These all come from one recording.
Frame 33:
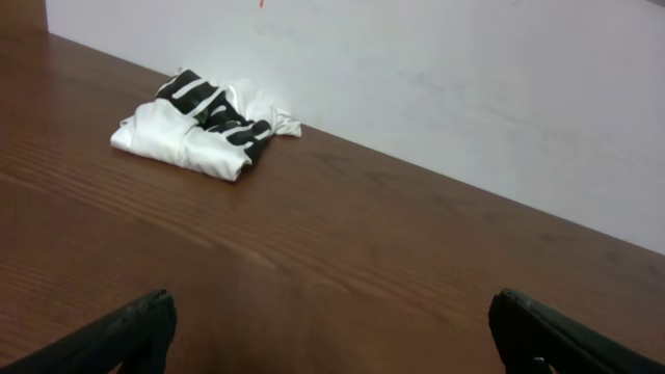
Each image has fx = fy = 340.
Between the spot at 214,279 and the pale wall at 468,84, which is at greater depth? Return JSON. {"result": "pale wall at 468,84"}
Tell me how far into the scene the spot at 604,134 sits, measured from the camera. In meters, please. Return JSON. {"result_m": 0.556}
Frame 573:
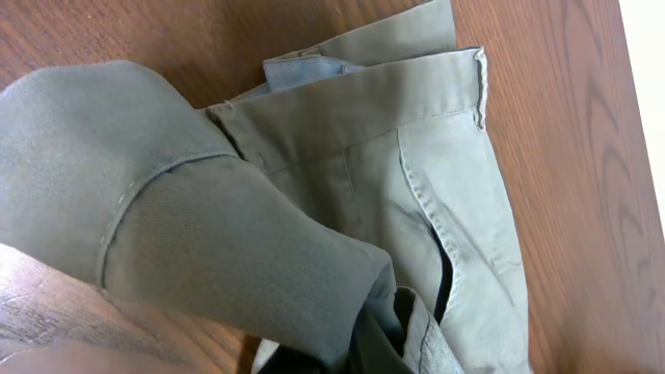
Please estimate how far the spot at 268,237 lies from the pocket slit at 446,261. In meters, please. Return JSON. {"result_m": 0.206}
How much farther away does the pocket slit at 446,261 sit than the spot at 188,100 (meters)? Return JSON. {"result_m": 0.102}
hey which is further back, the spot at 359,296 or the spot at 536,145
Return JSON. {"result": "spot at 536,145"}
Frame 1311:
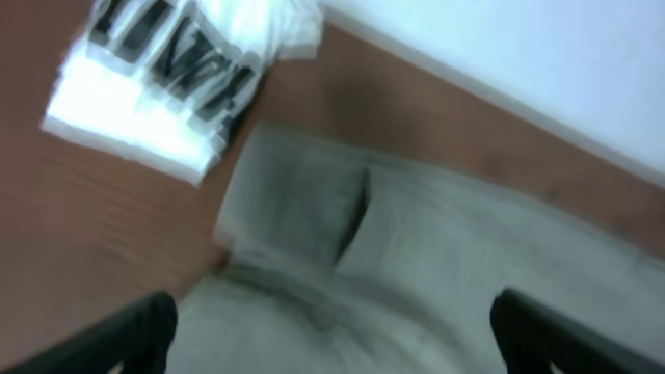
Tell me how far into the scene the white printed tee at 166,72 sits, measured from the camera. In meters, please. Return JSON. {"result_m": 0.297}
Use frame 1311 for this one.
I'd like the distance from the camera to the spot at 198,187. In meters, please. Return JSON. {"result_m": 0.317}
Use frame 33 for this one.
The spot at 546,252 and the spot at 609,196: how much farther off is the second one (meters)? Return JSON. {"result_m": 0.098}
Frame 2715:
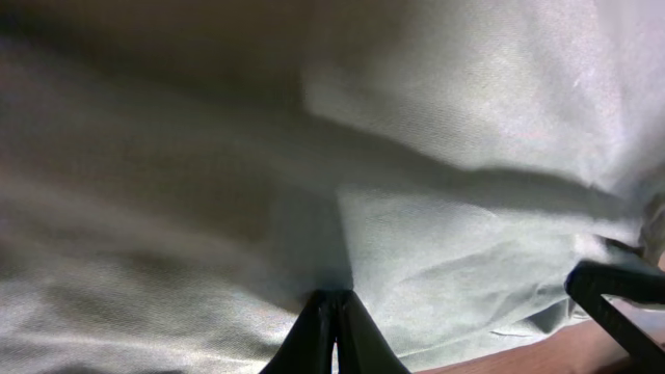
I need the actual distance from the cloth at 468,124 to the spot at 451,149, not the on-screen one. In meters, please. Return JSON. {"result_m": 0.010}
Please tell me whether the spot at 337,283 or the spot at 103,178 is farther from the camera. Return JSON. {"result": "spot at 337,283"}
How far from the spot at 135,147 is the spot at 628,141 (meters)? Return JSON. {"result_m": 0.197}
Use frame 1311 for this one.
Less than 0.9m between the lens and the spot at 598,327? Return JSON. {"result": true}
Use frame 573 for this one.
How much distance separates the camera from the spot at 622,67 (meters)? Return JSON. {"result_m": 0.398}
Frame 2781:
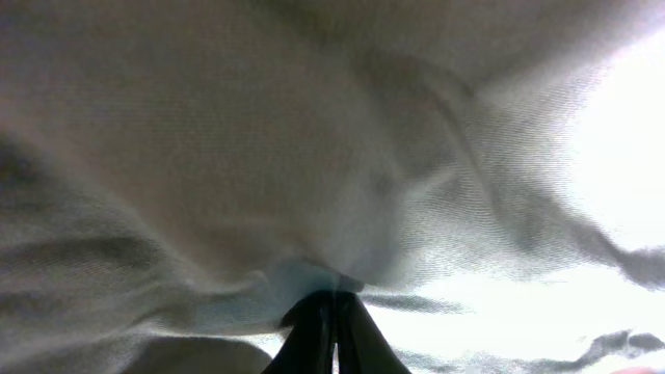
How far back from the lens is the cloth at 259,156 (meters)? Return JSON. {"result_m": 0.070}
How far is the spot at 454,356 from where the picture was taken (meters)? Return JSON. {"result_m": 0.126}
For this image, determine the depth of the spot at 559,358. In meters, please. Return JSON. {"result_m": 0.147}
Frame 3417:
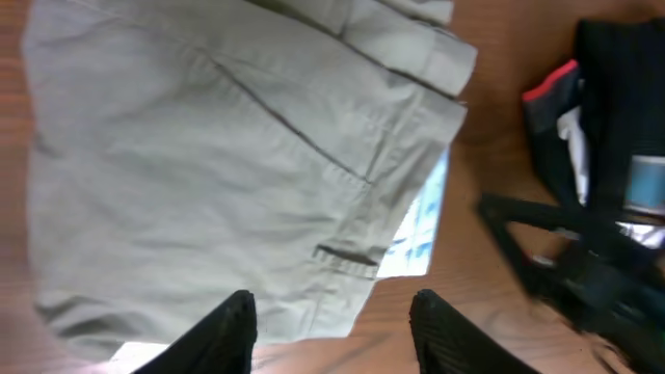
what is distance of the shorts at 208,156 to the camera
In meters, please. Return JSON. {"result_m": 0.223}
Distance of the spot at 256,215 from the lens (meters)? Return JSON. {"result_m": 0.241}
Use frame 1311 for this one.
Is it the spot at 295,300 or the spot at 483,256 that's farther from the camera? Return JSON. {"result": "spot at 483,256"}
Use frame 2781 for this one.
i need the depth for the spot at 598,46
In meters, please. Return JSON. {"result_m": 0.073}
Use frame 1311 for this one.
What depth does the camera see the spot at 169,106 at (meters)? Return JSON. {"result_m": 0.294}
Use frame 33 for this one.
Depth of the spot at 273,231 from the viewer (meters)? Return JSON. {"result_m": 0.355}
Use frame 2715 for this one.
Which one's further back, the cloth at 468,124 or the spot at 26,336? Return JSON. {"result": "cloth at 468,124"}
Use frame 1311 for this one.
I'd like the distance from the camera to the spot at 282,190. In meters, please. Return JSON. {"result_m": 0.335}
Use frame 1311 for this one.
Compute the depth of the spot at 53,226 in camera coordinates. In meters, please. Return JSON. {"result_m": 0.281}
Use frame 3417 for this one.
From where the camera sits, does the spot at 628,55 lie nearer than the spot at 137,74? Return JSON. {"result": false}
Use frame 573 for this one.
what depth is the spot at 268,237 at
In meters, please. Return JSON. {"result_m": 0.087}
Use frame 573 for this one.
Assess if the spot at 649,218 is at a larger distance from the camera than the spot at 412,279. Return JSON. {"result": true}
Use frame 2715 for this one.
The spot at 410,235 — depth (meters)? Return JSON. {"result_m": 0.112}
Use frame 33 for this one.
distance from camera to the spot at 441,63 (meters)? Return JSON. {"result_m": 0.530}
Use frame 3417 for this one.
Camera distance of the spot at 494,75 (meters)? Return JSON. {"result_m": 0.345}
